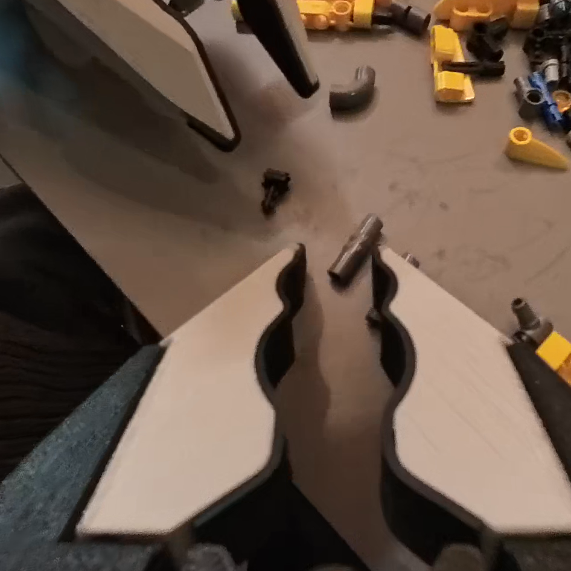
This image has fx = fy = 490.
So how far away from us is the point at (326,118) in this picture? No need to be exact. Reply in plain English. Seen from the camera, the point at (326,118) lies at a depth of 7in.
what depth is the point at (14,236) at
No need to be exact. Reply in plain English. The depth of the point at (14,236) is 13in.
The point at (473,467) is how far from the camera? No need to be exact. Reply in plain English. Looking through the camera, the point at (473,467) is about 3in away.
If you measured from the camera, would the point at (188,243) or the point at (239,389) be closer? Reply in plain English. In this photo, of the point at (188,243) and the point at (239,389), the one closer to the camera is the point at (239,389).
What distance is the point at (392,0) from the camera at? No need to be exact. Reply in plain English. The camera's distance to the point at (392,0) comes out to 8in.
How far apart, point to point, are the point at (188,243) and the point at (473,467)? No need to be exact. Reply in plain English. A string stretched from the point at (188,243) to the point at (473,467) would measure 5in.
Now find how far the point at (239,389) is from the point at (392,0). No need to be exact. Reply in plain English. The segment joining the point at (392,0) and the point at (239,389) has a length of 7in.
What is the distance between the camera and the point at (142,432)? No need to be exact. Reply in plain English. The depth of the point at (142,432) is 3in.
